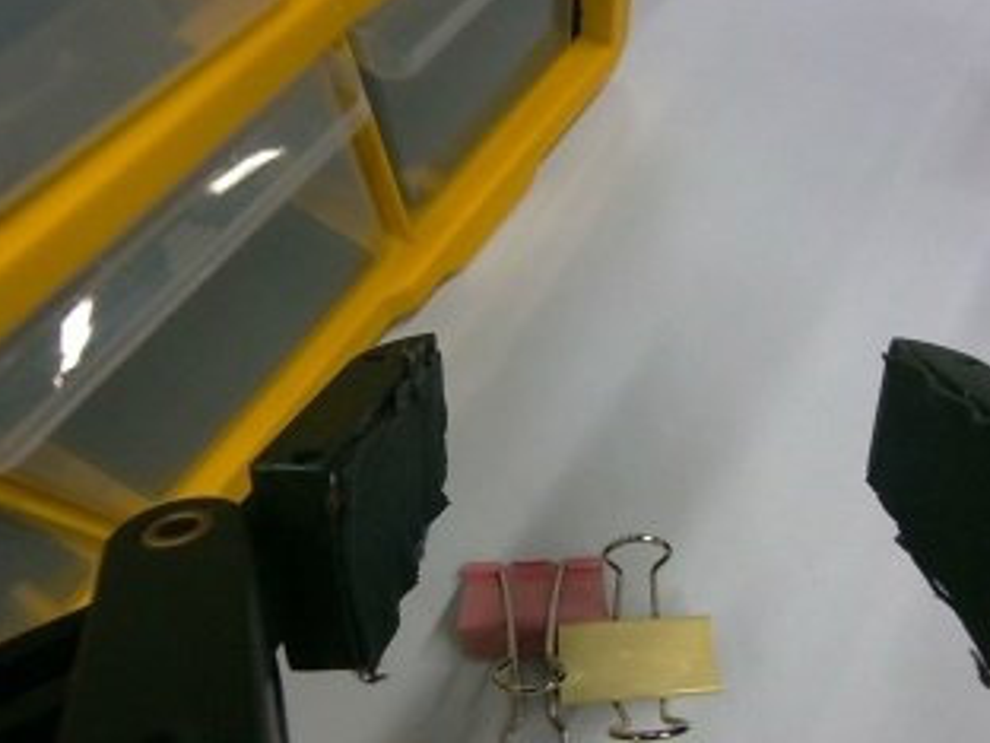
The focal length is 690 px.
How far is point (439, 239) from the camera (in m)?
0.24
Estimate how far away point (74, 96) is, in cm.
12.0
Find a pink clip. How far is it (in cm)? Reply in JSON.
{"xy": [480, 623], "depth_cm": 18.6}
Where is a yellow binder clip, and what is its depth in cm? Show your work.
Position in the image: (636, 658)
Edges: (560, 636), (712, 636)
Size in pixels = 712 - 560 = 152 px
Real size ≈ 4.0 cm
Depth = focal length * real size / size in pixels = 690 * 4.0 / 152 = 18.2 cm
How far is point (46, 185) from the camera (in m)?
0.12
